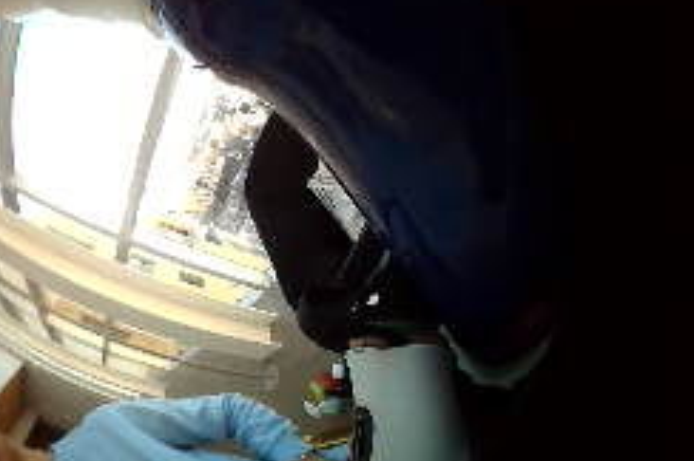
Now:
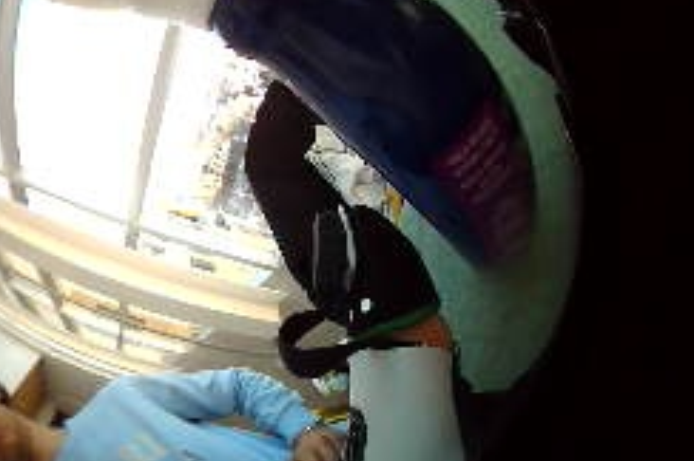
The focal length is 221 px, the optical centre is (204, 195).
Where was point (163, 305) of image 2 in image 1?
[150, 322]
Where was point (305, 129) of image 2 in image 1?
[307, 159]
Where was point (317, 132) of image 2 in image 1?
[319, 162]
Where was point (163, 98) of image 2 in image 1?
[162, 113]
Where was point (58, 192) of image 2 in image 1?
[50, 200]
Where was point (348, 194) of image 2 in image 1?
[349, 222]
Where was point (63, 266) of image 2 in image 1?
[50, 275]
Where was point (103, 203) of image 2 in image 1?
[95, 214]
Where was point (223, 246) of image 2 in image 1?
[214, 263]
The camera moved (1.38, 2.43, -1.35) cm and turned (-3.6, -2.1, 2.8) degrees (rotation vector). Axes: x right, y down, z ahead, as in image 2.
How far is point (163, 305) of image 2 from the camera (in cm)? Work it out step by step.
In image 1: (150, 322)
Lens distortion: too large to triangulate
Depth ≈ 124.6 cm
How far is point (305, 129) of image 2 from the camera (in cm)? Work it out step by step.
In image 1: (307, 159)
Lens distortion: too large to triangulate
Depth ≈ 50.8 cm
